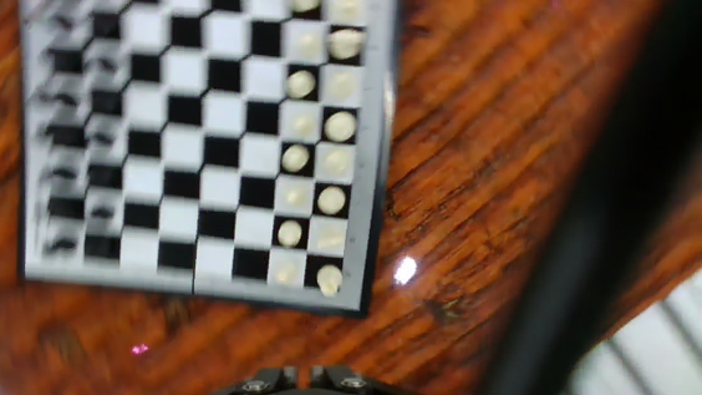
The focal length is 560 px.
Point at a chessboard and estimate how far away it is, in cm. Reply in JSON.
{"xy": [191, 187], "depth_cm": 34.1}
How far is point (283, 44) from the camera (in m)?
0.324
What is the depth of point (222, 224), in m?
0.344
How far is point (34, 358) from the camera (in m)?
0.378
